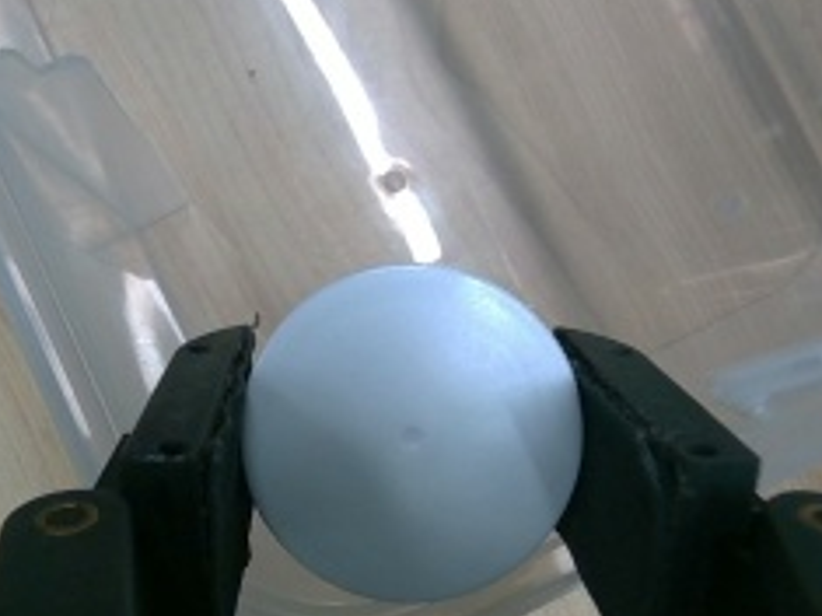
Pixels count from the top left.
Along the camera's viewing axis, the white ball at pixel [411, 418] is 3.3 inches out.
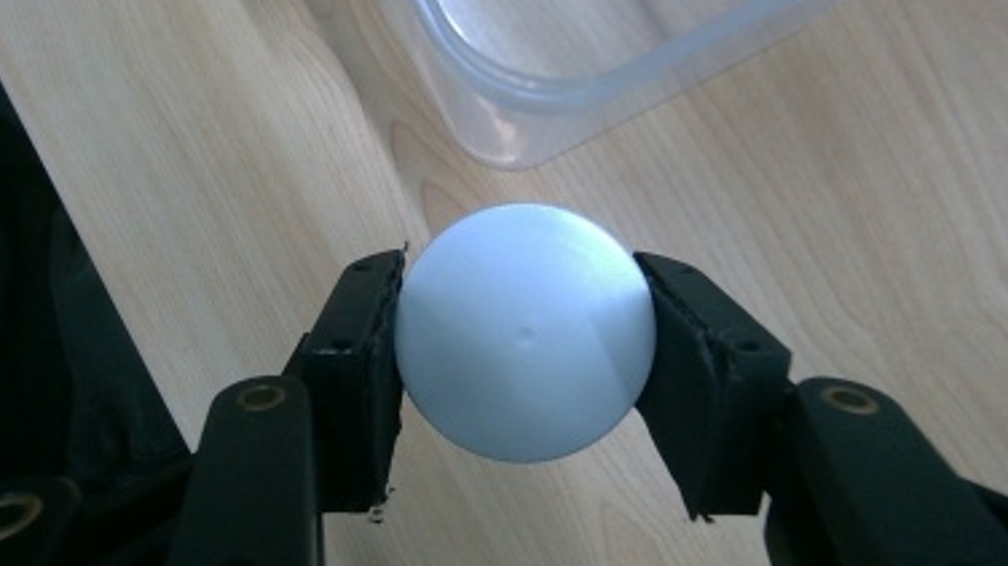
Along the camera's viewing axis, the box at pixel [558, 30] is 9.8 inches out.
